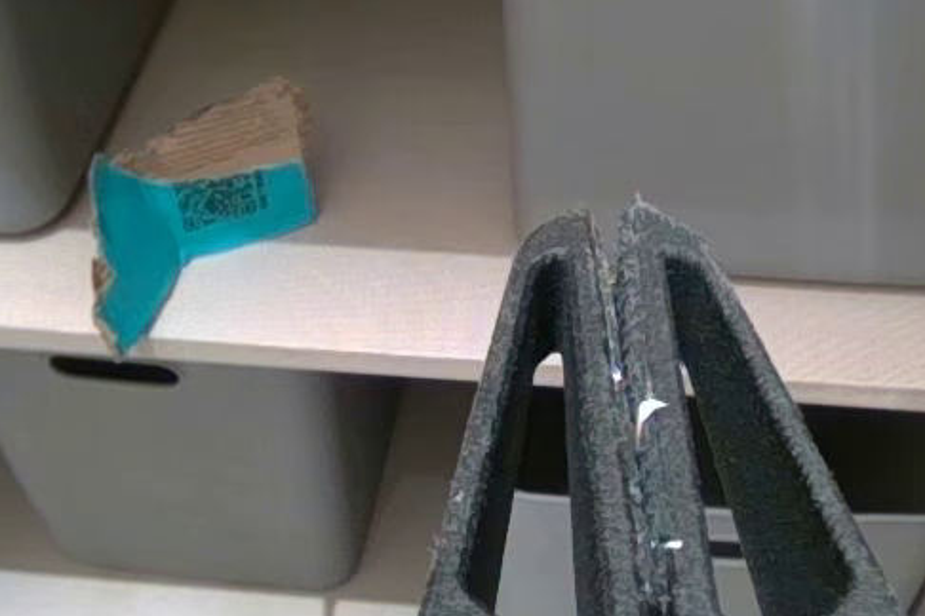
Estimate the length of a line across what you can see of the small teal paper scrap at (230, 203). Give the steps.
Actual span ≈ 11.1 cm
Endpoints: (93, 266), (308, 169)
Span in pixels = √((308 − 93)² + (266 − 169)²) = 236 px
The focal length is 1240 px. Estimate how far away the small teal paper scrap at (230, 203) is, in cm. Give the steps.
Depth = focal length × actual span / span in pixels = 1240 × 11.1 / 236 = 58.3 cm
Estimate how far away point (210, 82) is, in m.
0.672
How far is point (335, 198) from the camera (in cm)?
61.6
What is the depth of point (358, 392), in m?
0.802
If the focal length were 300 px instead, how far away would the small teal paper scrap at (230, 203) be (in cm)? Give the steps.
Depth = focal length × actual span / span in pixels = 300 × 11.1 / 236 = 14.1 cm
